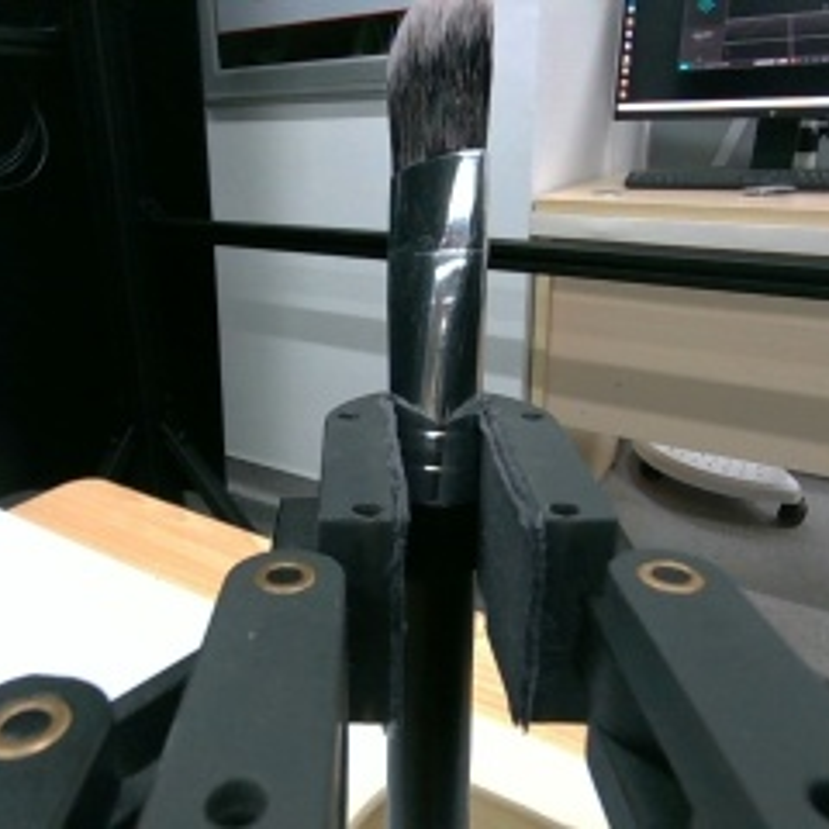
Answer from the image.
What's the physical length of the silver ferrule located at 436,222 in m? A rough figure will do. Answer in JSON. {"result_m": 0.04}
